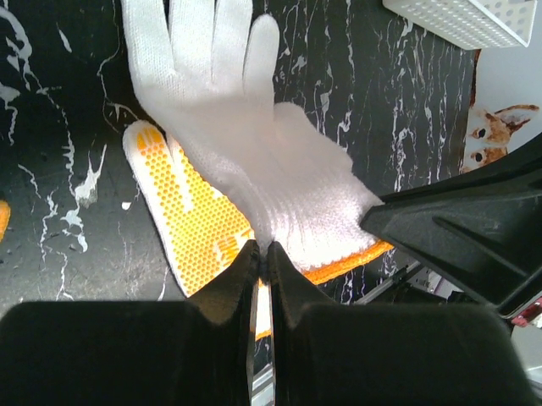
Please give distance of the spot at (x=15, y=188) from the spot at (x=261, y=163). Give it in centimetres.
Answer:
12.8 cm
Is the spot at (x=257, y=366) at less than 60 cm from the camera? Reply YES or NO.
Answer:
YES
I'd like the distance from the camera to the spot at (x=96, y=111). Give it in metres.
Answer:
0.189 m
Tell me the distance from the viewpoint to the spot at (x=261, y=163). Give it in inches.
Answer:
6.7 in
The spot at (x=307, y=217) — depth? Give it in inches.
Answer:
6.3 in
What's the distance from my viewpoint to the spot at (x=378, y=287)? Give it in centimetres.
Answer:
47.3 cm
